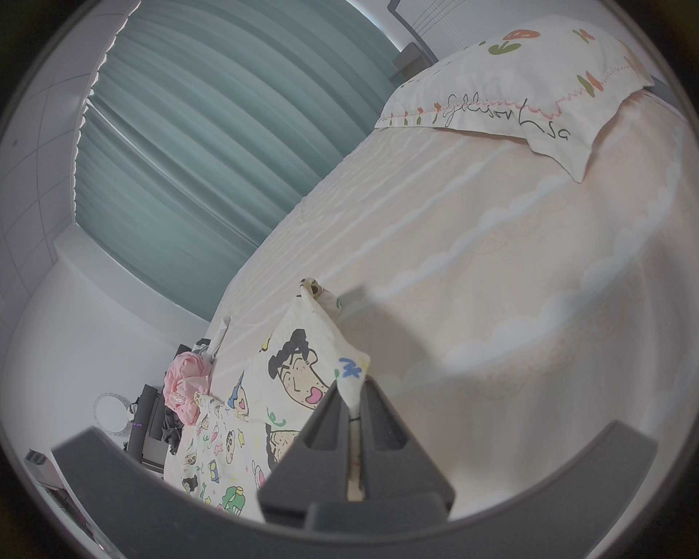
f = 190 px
In terms of distance to the camera, which is greater: the point at (x=209, y=357) or the point at (x=505, y=185)?
point at (x=209, y=357)
What's the camera's distance to the point at (x=443, y=343) (centimeters)? No need to be exact. Leave out the unit.
10
Guess how far the point at (x=455, y=203) is from the lens. Use centimeters. No need to be exact. Leave out the unit.
15
Which object has the greater depth, the point at (x=473, y=303) or the point at (x=344, y=107)?
point at (x=344, y=107)
How distant is the point at (x=344, y=107) from the point at (x=443, y=343) (centimeters)? No need to be exact. Leave out the unit.
132
the depth at the point at (x=341, y=117) (centimeters)? No need to be exact. Leave out the unit.
92
Distance from the point at (x=473, y=303) to the point at (x=505, y=185) (centimeters)? No need to be exact. Leave out the unit.
11
how far apart the point at (x=209, y=357) and the point at (x=341, y=117)
Use centimeters. No need to be exact. Leave out the unit.
137
